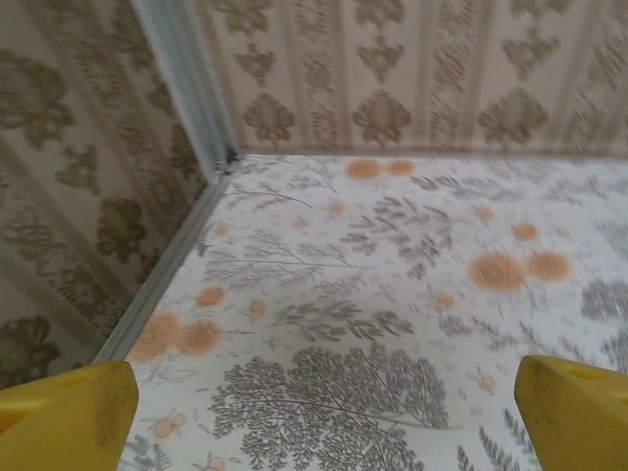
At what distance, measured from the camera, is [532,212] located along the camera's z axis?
34.5 centimetres

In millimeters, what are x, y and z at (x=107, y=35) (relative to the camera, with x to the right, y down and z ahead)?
(-190, -182, 343)

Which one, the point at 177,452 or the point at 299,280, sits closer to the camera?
the point at 177,452

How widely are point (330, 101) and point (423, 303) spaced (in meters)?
0.269

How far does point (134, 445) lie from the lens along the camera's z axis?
0.813ft

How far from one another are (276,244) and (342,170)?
0.125m

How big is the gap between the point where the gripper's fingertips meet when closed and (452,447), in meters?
0.176

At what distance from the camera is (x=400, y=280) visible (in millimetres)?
313

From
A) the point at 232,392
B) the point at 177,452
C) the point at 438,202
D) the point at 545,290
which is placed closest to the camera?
the point at 177,452

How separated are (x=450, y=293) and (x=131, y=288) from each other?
1.031 ft

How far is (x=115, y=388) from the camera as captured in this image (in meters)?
0.086

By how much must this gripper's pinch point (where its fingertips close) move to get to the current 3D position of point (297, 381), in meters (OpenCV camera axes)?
(-0.015, 0.066, 0.171)

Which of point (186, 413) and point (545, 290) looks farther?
point (545, 290)

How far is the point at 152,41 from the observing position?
1.291 feet

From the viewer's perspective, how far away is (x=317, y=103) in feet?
1.488

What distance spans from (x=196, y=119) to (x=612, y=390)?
18.69 inches

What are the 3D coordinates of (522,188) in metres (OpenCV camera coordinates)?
(0.199, -0.046, 0.368)

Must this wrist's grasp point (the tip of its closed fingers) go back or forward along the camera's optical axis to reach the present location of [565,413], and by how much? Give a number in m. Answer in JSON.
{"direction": "back", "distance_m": 0.018}

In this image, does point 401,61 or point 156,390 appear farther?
point 401,61

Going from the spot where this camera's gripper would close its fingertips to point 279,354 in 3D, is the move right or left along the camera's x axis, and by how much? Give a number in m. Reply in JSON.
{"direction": "left", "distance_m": 0.030}

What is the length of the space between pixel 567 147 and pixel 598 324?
23.7 centimetres

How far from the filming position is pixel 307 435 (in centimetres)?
23.9

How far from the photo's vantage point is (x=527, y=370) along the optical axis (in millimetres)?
89

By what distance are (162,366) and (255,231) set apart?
0.487 feet

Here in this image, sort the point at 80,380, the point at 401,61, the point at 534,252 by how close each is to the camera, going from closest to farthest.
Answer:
the point at 80,380, the point at 534,252, the point at 401,61

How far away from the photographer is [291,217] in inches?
15.13

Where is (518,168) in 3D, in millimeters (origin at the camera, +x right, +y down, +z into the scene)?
(206, -70, 390)
